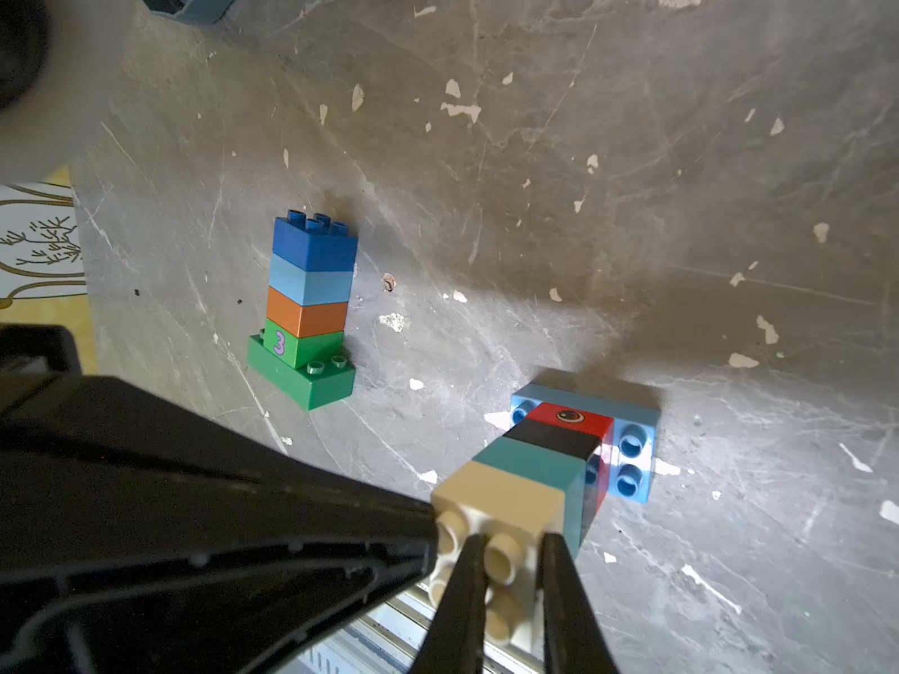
Q: The white brick at pixel (499,506) is the target. How far do I shift sideways and vertically to align (cm)?
A: Left by 0.2 cm, then up by 1.6 cm.
